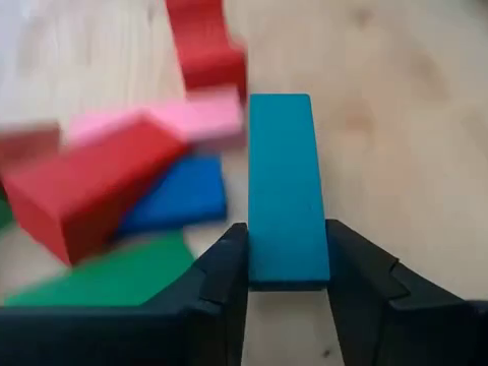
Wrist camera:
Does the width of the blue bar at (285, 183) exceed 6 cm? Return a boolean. False
